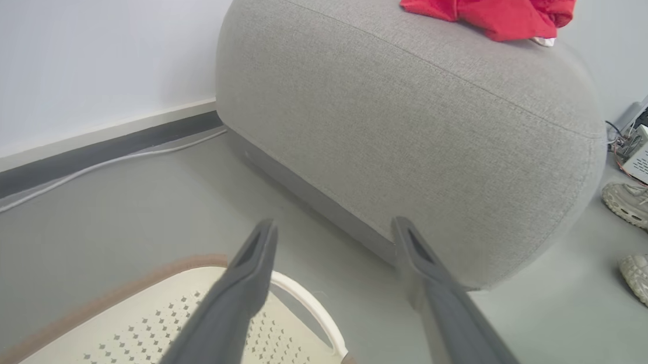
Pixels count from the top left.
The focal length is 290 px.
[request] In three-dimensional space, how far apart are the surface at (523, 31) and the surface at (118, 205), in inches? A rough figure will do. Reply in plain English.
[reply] Between the surface at (523, 31) and the surface at (118, 205), the distance is 25 inches.
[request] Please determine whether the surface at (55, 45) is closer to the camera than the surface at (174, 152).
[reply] Yes.
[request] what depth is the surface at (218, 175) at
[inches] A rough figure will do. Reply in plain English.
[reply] The surface at (218, 175) sits 24 inches from the camera.
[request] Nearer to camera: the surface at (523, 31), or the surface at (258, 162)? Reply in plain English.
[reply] Of the surface at (523, 31) and the surface at (258, 162), the lower depth value goes to the surface at (523, 31).
